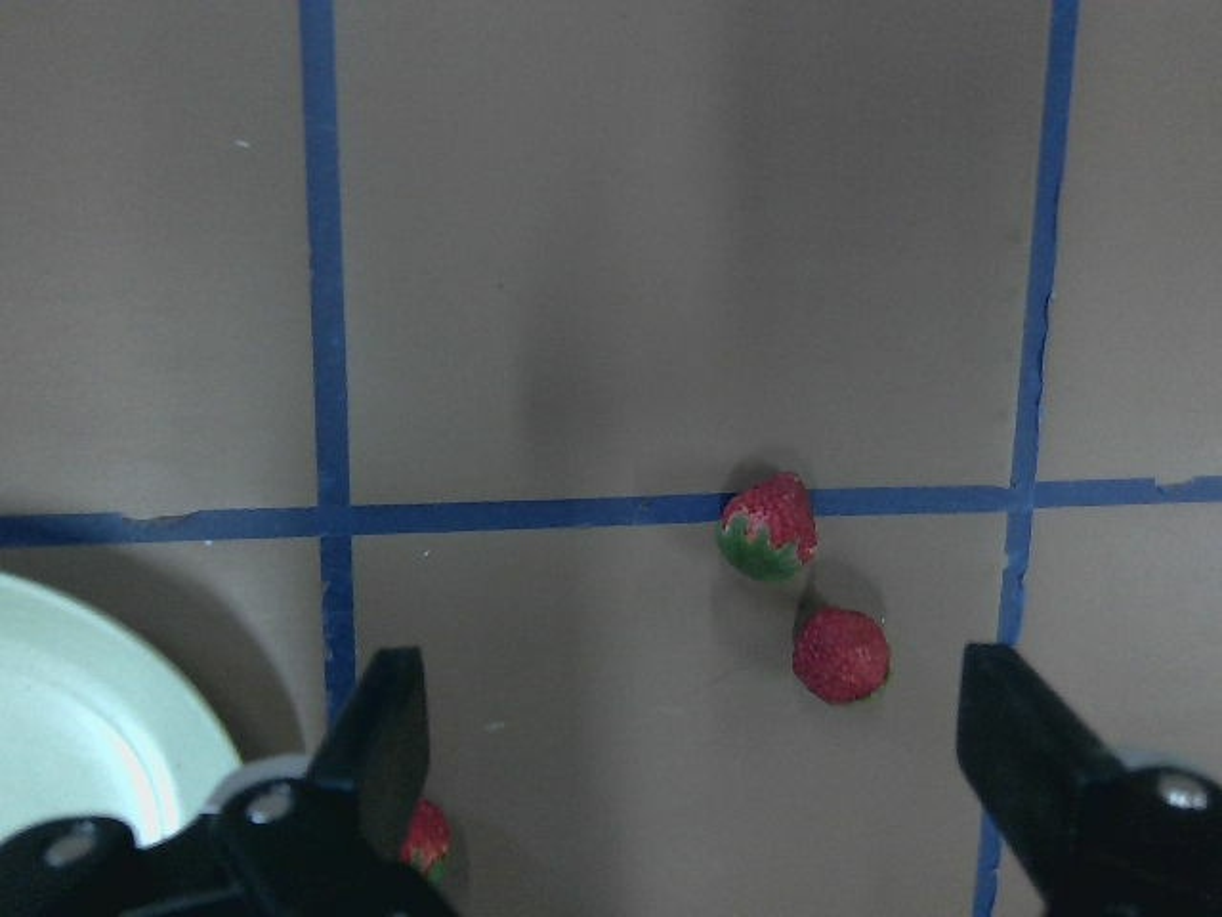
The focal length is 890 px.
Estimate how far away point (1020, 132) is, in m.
0.30
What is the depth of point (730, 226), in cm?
29.4
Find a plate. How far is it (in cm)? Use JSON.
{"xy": [107, 734], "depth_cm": 28.0}
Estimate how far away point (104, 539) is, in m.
0.28
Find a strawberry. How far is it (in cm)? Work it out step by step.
Location: (766, 535)
Endpoints: (748, 489), (792, 576)
Apparent span = sqrt((792 - 748)^2 + (576 - 489)^2) = 97 px
True span ≈ 3.1 cm
Distance from the camera = focal length * true span / apparent span = 890 * 3.1 / 97 = 28.4 cm
